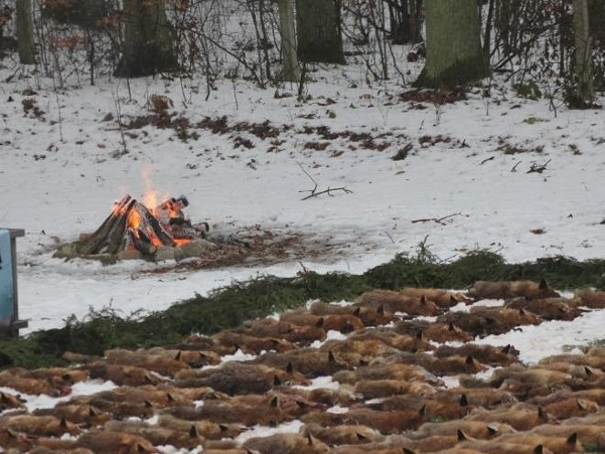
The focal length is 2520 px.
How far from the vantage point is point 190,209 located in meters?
35.0

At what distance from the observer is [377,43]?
53.9 metres

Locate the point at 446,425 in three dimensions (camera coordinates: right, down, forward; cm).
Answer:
(80, 111, 1405)

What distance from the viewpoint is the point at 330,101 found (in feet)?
145

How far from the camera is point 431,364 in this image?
1730cm

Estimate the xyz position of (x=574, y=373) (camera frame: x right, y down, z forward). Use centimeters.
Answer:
(176, 95, 1628)

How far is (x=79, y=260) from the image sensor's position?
1135 inches

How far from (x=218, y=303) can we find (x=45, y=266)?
6982 mm

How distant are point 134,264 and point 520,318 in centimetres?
913

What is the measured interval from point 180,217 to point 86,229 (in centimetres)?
317

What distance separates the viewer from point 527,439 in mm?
13301

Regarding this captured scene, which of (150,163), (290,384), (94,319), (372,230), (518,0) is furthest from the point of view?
(518,0)

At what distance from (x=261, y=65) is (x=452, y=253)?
23.2 meters

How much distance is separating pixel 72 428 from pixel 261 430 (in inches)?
44.7

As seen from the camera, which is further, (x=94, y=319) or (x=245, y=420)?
(x=94, y=319)

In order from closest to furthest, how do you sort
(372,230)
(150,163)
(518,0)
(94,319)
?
(94,319) → (372,230) → (150,163) → (518,0)

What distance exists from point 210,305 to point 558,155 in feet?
48.1

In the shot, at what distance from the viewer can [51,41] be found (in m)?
50.9

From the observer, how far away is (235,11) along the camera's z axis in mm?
60053

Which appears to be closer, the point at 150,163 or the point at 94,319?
the point at 94,319

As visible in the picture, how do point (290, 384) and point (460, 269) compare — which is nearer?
point (290, 384)

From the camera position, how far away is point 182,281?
85.4 ft

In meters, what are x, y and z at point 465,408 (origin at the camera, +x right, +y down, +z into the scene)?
(0.98, 1.09, 15.10)
